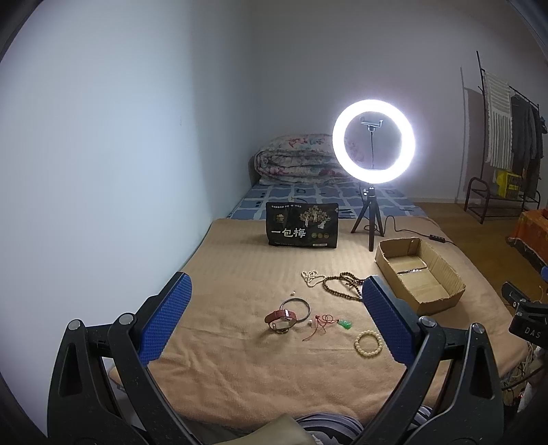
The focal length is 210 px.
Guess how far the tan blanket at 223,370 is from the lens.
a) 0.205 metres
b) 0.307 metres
b

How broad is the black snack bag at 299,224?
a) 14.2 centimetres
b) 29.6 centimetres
a

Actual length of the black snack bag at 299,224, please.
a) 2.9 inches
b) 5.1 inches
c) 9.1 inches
c

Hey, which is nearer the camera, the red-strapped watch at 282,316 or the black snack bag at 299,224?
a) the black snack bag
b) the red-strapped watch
b

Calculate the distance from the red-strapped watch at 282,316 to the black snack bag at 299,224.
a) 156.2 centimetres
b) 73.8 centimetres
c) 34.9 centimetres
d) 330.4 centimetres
c

